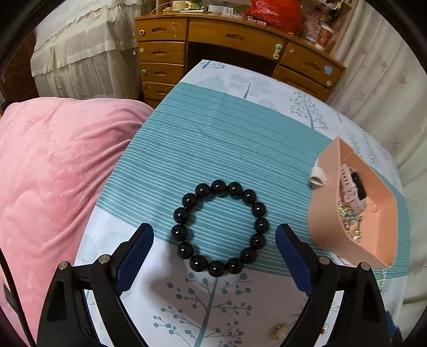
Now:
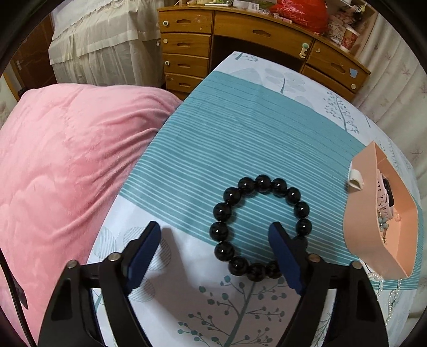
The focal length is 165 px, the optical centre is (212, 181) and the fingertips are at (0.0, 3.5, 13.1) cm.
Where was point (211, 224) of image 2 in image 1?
[172, 226]
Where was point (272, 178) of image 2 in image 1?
[228, 182]
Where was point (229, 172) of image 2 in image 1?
[189, 179]
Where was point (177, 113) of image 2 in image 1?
[143, 128]
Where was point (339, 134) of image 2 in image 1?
[304, 133]
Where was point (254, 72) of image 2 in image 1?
[219, 79]
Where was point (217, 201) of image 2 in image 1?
[177, 206]
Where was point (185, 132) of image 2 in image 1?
[150, 145]
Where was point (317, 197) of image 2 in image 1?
[278, 196]
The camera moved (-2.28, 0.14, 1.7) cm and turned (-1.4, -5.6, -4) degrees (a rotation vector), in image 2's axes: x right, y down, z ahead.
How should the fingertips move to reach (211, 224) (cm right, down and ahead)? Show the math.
Match in image 1: (172, 226)
Lens distortion: too large to triangulate
Depth by eye ≈ 12.8 cm
Right of the camera = (x - centre x) · depth / focal length = (211 - 212) · 12.8 / 165 = -0.1 cm
Down from the camera = (y - centre y) · depth / focal length = (224 - 181) · 12.8 / 165 = 3.3 cm
From the fingertips = (right, down, depth) - fingertips = (-0.1, 3.3, 12.8) - (0.0, 3.5, 13.1) = (-0.1, -0.2, -0.3) cm
Would the fingertips close on that exact spot? yes
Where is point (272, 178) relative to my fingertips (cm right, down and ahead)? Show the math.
Match in image 1: (228, 182)
Lens distortion: too large to triangulate
Depth by eye ≈ 14.9 cm
Right of the camera ≈ 5.7 cm
Down from the camera ≈ -0.3 cm
From the fingertips = (right, down, depth) - fingertips = (5.7, -0.3, 14.9) - (0.0, 3.5, 13.1) = (5.7, -3.8, 1.8) cm
Would the fingertips close on that exact spot? no
